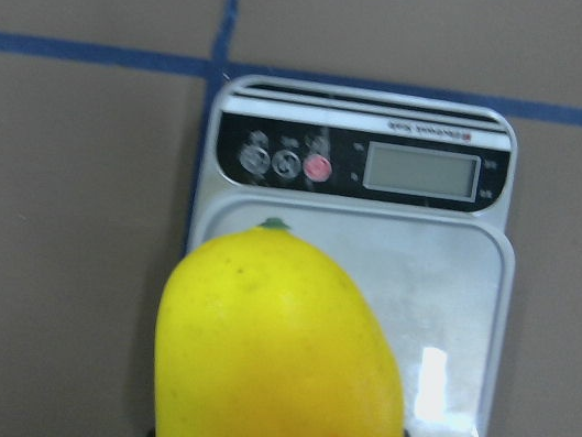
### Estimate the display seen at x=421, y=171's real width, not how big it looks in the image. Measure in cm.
2.2 cm

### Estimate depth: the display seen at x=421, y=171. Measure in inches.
The display seen at x=421, y=171 sits about 9.3 in away.

